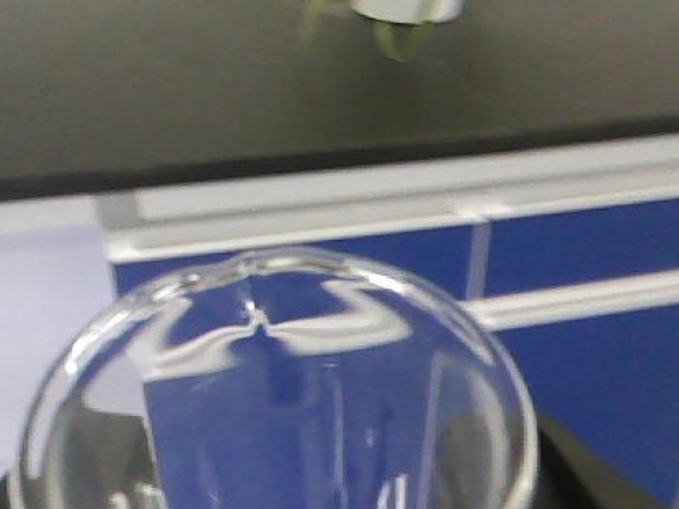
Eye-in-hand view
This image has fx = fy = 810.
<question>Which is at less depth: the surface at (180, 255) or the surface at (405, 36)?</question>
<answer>The surface at (180, 255) sits closer.</answer>
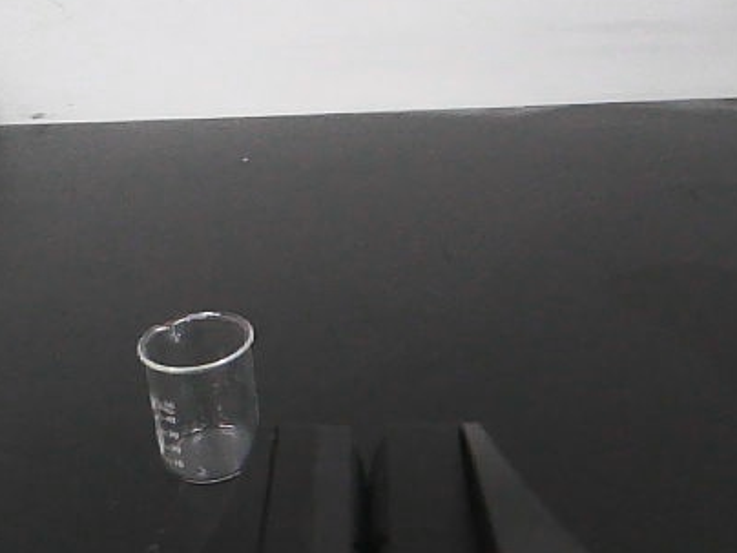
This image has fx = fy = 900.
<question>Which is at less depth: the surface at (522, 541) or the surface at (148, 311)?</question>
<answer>The surface at (522, 541) sits closer.</answer>
